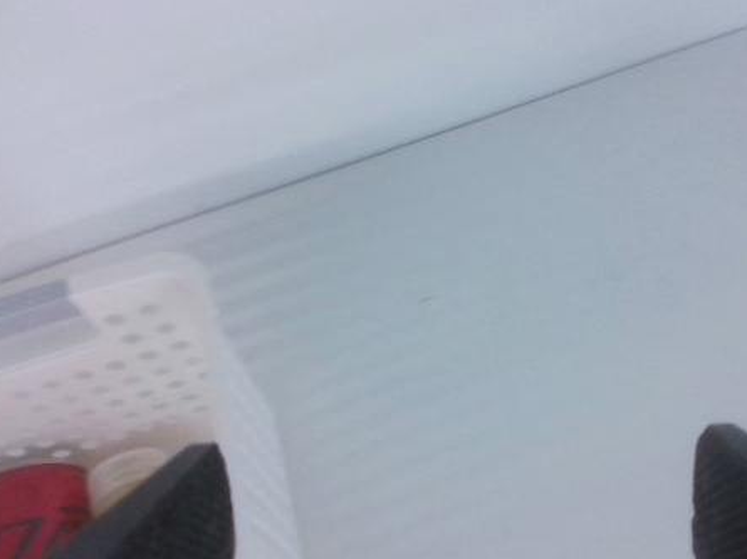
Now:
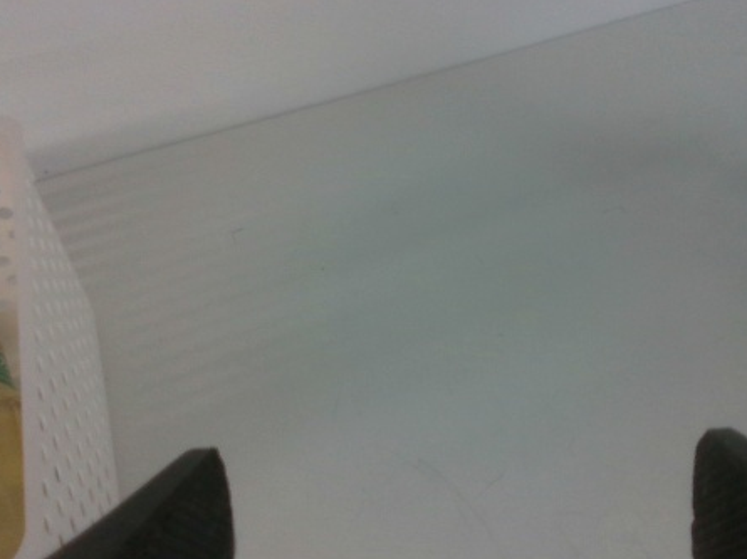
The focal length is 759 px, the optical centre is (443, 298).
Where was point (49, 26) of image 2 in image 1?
[204, 51]
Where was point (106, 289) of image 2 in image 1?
[282, 370]
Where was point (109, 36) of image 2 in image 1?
[276, 56]
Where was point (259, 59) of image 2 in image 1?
[450, 63]
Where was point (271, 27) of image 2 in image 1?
[469, 26]
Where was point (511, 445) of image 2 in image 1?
out of view
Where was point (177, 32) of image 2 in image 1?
[356, 44]
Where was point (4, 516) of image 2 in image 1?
out of view
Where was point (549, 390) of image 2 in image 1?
out of view
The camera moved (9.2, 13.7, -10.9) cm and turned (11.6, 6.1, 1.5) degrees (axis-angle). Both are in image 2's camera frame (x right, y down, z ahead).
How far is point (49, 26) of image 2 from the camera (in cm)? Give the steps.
Same point in image 1: (204, 51)
Lens distortion: small
With the camera's turn undone = (204, 51) rotated by (-11.6, -6.1, -1.5) degrees = (120, 214)
Disparity in y = 214 - 26 = 188 px
Pixels from centre = 214 - 298 = -84 px
Depth = (focal length × move down - pixels from centre × move ahead) / disparity = (759 × 13.7 - (-84) × (-10.9)) / 188 = (10398.3 - 915.6) / 188 = 9482.7 / 188 = 50.4 cm
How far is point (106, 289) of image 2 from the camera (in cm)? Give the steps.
Same point in image 1: (282, 370)
Lens distortion: small
With the camera's turn undone = (282, 370) rotated by (-11.6, -6.1, -1.5) degrees = (190, 541)
Disparity in y = 541 - 289 = 252 px
Pixels from centre = 541 - 298 = 243 px
Depth = (focal length × move down - pixels from centre × move ahead) / disparity = (759 × 13.7 - 243 × (-10.9)) / 252 = (10398.3 - (-2648.7)) / 252 = 13047 / 252 = 51.8 cm
